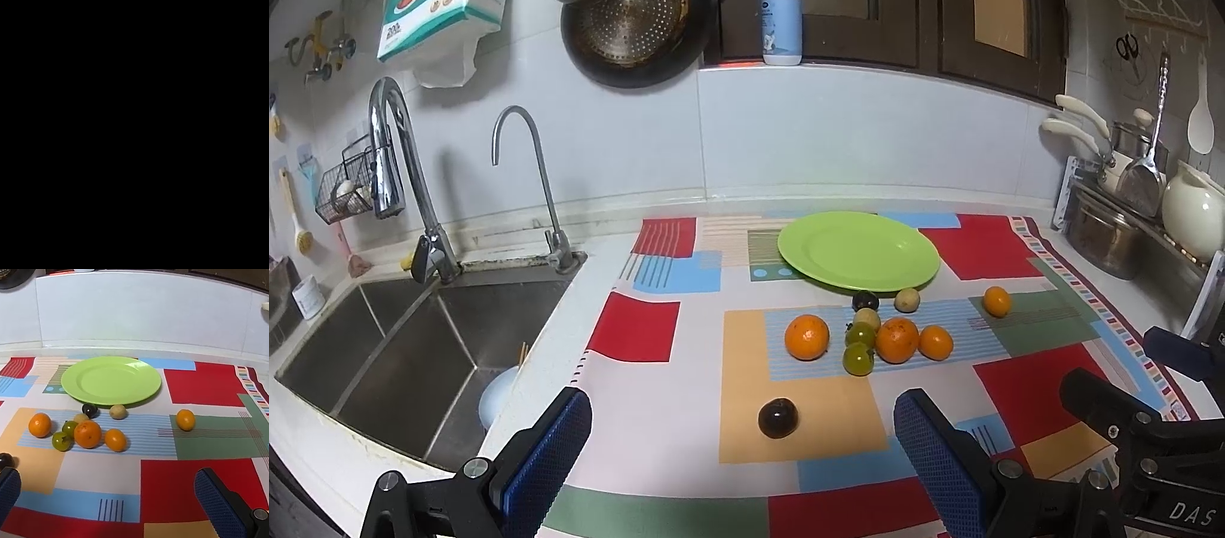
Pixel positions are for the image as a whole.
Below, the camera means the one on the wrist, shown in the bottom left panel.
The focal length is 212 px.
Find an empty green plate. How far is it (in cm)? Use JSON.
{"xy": [110, 380], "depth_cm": 48.0}
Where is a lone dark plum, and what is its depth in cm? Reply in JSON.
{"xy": [3, 460], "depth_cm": 26.5}
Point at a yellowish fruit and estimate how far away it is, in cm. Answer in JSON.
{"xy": [118, 412], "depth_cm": 36.1}
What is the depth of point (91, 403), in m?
0.379
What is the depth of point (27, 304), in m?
0.506
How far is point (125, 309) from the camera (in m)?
0.498
